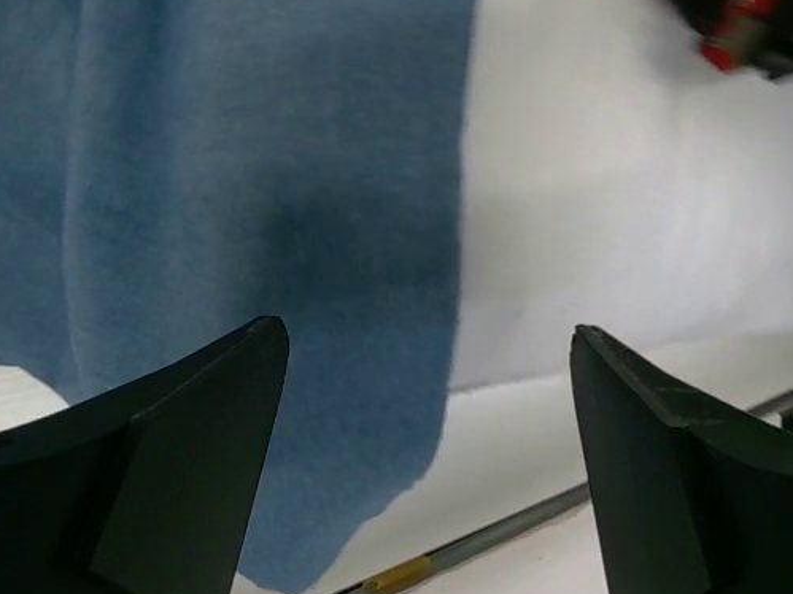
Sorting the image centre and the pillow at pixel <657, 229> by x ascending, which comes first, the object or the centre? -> The centre
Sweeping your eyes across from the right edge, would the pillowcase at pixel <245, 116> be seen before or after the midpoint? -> After
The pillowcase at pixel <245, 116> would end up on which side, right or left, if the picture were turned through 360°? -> Left
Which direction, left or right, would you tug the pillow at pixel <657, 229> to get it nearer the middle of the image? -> Left
